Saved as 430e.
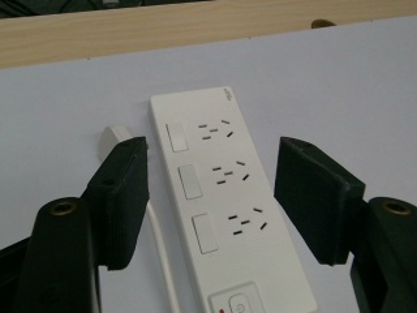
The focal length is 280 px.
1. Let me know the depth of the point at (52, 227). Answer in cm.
6.4
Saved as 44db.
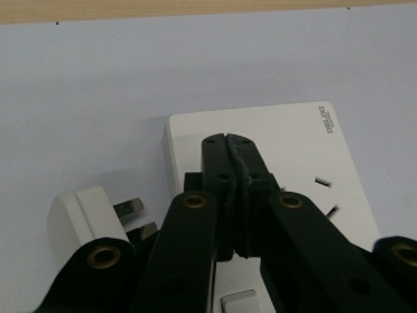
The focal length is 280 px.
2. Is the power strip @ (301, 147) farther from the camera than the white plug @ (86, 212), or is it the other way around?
power strip
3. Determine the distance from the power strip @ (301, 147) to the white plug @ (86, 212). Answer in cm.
9.4
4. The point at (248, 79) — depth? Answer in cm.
16.8
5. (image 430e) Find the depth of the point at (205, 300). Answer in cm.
20.2
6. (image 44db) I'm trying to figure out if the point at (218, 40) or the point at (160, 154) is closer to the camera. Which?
point at (160, 154)
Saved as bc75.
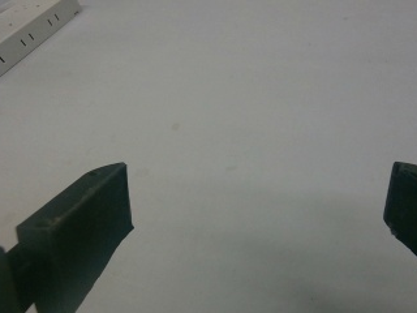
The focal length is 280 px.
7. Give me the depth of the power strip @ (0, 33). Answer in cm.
32.4
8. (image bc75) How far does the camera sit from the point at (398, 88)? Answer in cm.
17.9
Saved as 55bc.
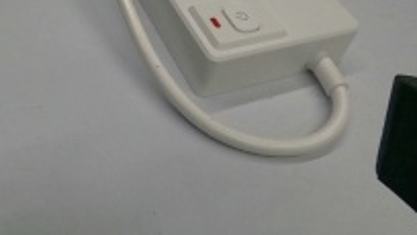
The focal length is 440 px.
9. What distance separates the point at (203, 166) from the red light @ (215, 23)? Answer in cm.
6.4
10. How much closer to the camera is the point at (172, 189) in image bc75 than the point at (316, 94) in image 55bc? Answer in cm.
5.4
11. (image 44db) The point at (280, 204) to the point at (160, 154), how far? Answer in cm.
8.2
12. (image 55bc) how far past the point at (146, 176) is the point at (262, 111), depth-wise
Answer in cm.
3.6
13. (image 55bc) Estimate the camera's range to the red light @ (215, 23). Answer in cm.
19.8
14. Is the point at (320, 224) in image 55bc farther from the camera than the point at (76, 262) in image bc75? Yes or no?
Yes
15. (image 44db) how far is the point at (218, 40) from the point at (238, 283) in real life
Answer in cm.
13.8
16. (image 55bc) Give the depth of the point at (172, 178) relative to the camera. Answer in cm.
17.6
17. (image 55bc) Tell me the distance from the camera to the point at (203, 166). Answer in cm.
18.3
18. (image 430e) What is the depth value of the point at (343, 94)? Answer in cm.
34.5
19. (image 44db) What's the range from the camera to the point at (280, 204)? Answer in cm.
7.4
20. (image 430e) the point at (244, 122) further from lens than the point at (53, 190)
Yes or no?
Yes
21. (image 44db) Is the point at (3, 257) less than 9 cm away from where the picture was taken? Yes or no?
No
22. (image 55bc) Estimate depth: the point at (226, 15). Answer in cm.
20.3
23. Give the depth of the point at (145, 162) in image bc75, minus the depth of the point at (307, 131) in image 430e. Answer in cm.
-12.3
